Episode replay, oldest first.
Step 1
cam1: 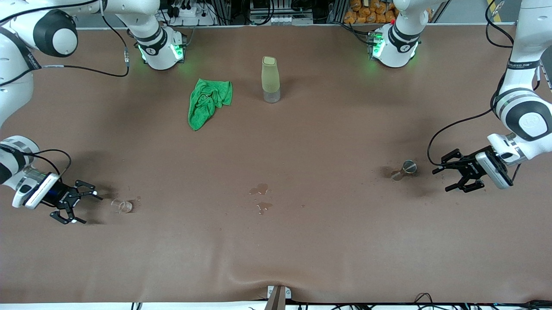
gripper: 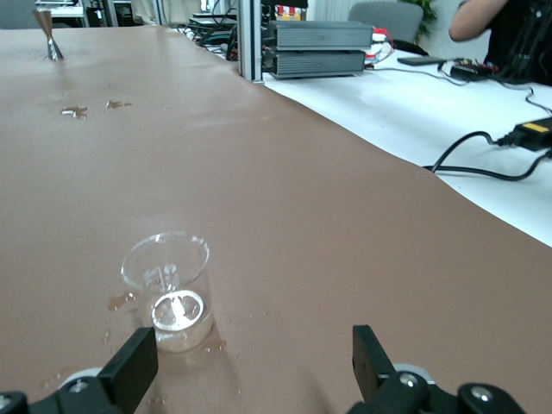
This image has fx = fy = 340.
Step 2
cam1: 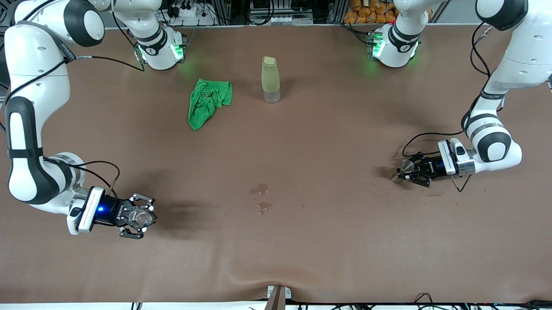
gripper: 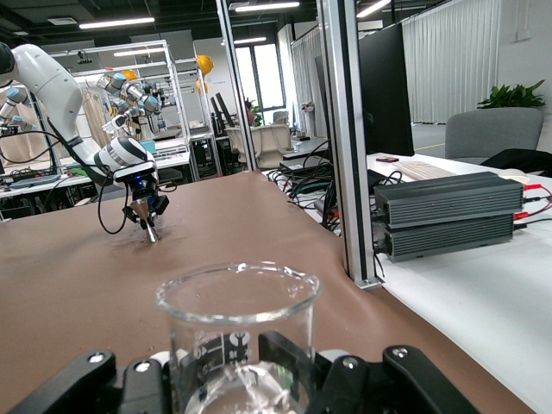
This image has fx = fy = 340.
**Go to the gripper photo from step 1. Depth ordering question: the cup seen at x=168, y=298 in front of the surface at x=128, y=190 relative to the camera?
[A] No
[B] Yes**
[B]

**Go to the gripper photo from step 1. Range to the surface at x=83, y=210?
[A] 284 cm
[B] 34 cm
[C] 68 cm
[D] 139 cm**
[B]

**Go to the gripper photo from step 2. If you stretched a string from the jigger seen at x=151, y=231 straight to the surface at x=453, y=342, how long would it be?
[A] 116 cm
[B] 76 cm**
[B]

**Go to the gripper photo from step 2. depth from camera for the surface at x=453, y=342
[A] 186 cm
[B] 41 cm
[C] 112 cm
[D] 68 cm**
[B]

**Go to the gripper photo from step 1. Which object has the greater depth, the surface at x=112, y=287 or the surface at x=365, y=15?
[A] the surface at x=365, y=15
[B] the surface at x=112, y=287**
[A]

